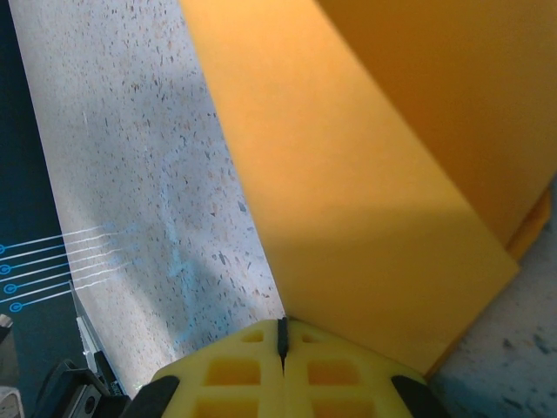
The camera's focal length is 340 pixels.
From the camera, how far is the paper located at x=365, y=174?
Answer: around 2.5 in
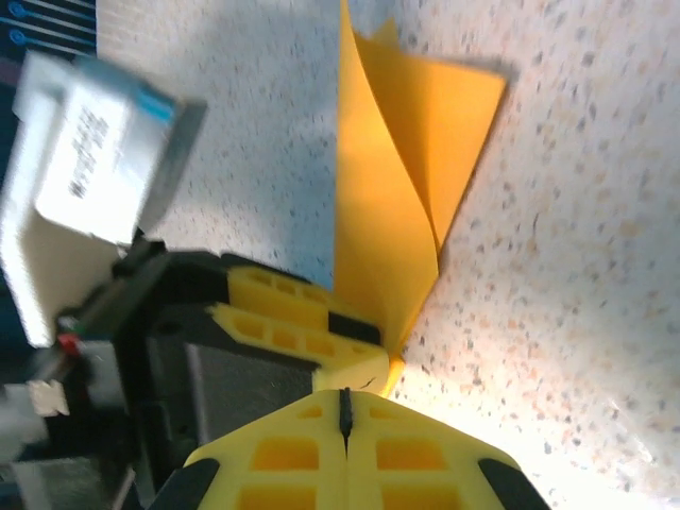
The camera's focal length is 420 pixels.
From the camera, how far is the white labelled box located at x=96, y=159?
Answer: around 4.0 in
